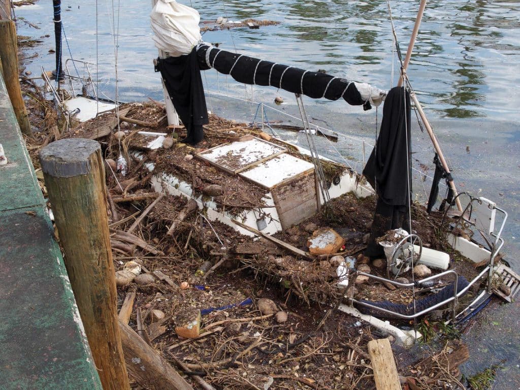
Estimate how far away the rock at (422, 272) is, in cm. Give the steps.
Endpoints: (413, 271), (431, 271)
Real size ≈ 25.9 cm
Apparent size = 431 - 413 = 18 px
Focal length ≈ 470 px
Depth = focal length * real size / apparent size = 470 * 25.9 / 18 = 676.3 cm
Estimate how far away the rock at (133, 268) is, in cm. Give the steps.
Endpoints: (124, 264), (141, 270)
Real size ≈ 24.8 cm
Apparent size = sqrt((141 - 124)^2 + (270 - 264)^2) = 18 px
Depth = focal length * real size / apparent size = 470 * 24.8 / 18 = 647.6 cm
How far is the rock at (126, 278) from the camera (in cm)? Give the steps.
Endpoints: (115, 276), (135, 276)
Real size ≈ 27.3 cm
Apparent size = 135 - 115 = 20 px
Depth = focal length * real size / apparent size = 470 * 27.3 / 20 = 641.5 cm
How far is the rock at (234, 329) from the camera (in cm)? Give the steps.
Endpoints: (226, 329), (241, 329)
Real size ≈ 18.9 cm
Apparent size = 241 - 226 = 15 px
Depth = focal length * real size / apparent size = 470 * 18.9 / 15 = 592.2 cm
